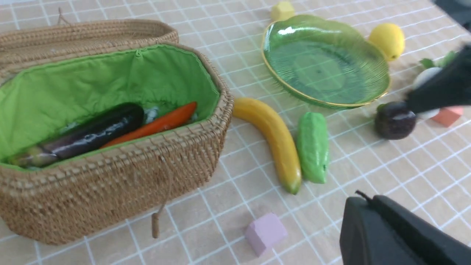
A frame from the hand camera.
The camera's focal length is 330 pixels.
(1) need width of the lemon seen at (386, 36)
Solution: ~2.9 inches.
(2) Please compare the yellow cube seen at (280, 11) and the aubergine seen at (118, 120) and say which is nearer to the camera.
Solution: The aubergine.
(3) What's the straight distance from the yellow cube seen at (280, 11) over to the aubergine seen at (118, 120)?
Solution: ~16.7 inches.
